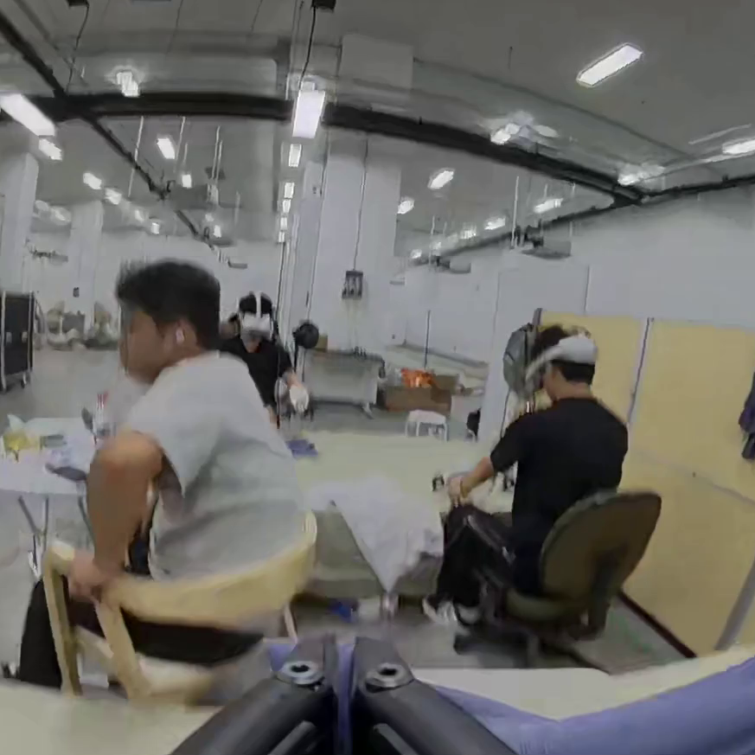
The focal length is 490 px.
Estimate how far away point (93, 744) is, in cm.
60.4
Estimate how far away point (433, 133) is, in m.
5.259
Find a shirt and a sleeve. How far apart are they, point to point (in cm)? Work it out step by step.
Shirt: pixel (228, 493), depth: about 85.1 cm
Sleeve: pixel (182, 424), depth: about 73.6 cm
Gap in the image plane: about 13.0 cm
Depth gap = 85.1 - 73.6 = 11.5 cm
Distance = sqrt(gap in the image plane^2 + depth gap^2) = sqrt(13.0^2 + 11.5^2) = 17.4 cm
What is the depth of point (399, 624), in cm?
182.7
